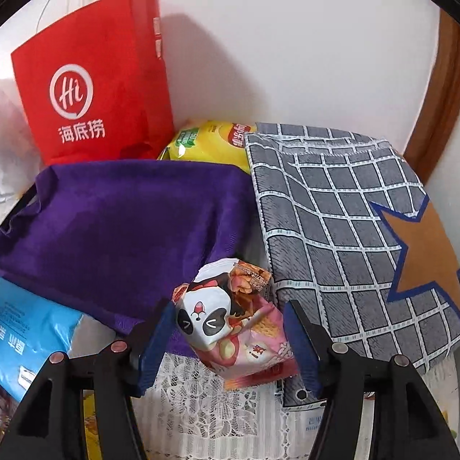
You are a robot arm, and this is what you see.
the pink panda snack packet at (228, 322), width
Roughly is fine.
5 centimetres.
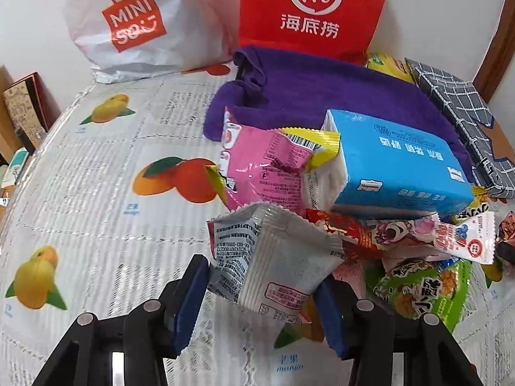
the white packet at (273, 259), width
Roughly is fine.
5 centimetres.
